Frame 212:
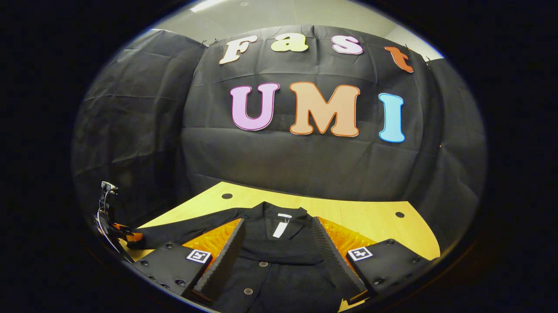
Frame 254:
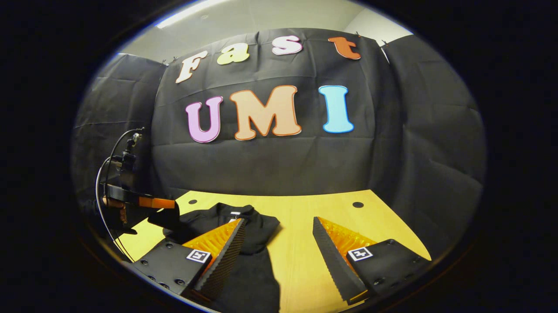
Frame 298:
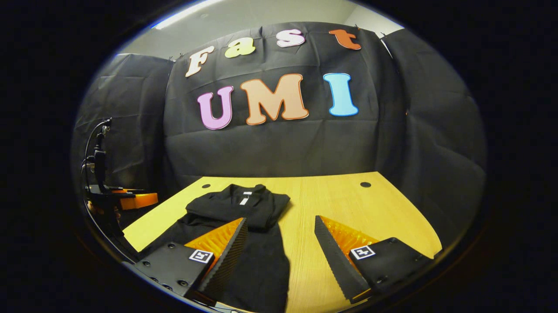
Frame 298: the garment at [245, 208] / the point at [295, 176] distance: 17.8 in.
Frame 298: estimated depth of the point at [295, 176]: 33.4 in.
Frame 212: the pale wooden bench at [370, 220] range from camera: 18.2 in.
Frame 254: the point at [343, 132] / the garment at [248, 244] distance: 27.7 in.
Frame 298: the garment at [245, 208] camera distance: 18.6 in.
